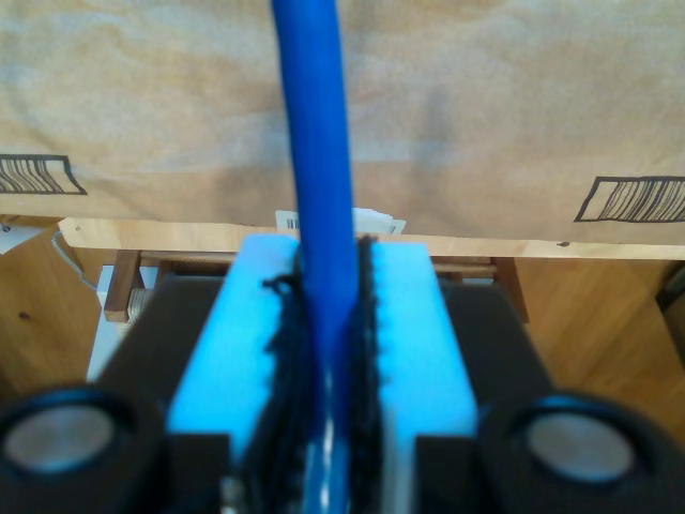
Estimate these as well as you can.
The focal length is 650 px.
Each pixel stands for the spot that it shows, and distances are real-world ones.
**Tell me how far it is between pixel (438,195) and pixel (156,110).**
5.9 inches.

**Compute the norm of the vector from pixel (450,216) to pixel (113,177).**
7.2 inches.

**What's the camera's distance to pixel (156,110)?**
12.5 inches.

